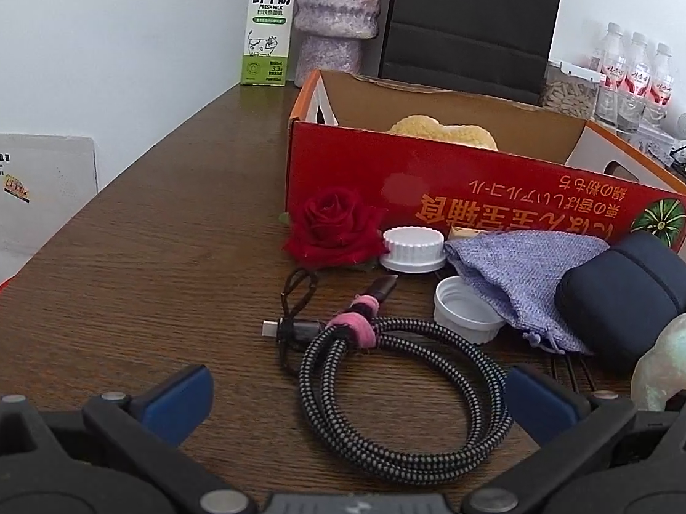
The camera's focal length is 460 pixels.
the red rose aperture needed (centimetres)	5.3
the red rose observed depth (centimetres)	25.3
